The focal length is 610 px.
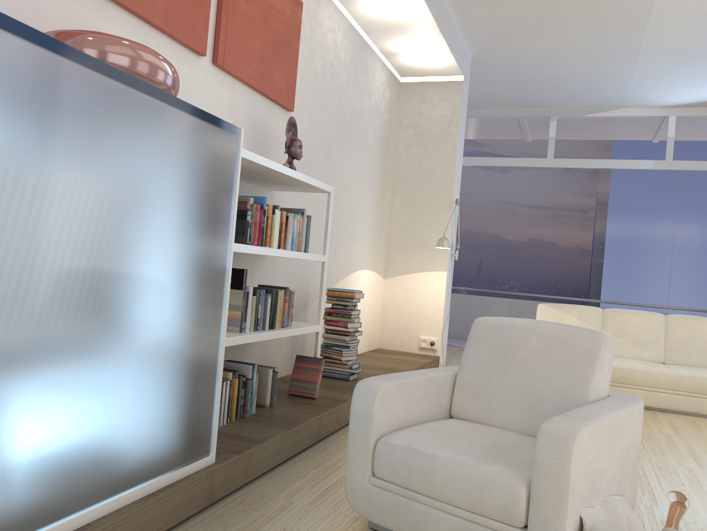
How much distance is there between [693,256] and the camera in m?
8.18

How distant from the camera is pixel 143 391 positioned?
209 cm

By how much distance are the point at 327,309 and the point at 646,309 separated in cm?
551

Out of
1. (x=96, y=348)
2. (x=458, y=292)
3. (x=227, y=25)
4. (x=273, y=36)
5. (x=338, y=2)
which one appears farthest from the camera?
(x=458, y=292)

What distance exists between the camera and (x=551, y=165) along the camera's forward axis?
8.82 metres

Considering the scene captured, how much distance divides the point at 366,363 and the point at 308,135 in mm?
2186

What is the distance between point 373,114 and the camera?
20.2 ft

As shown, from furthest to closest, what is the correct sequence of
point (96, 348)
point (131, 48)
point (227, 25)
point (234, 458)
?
point (227, 25), point (234, 458), point (131, 48), point (96, 348)

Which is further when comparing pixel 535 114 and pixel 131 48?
pixel 535 114

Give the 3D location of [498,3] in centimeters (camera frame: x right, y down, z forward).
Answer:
(134, -242, 565)

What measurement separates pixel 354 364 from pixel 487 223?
1003 centimetres

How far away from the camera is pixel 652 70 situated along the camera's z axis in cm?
701

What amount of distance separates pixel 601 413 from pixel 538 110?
748 cm

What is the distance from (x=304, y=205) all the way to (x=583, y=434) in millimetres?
3188

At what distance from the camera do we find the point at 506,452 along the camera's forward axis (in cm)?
226

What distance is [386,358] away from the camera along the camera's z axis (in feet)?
20.1

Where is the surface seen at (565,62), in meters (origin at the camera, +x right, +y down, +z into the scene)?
(2.41, -2.31, 6.99)

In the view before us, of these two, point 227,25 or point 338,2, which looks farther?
point 338,2

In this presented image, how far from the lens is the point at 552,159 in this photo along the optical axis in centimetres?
881

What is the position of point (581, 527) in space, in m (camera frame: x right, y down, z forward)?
(0.75, 0.86, 2.00)

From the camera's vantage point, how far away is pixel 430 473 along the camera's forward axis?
221cm

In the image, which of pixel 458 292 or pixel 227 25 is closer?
pixel 227 25

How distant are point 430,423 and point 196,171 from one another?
4.65 feet
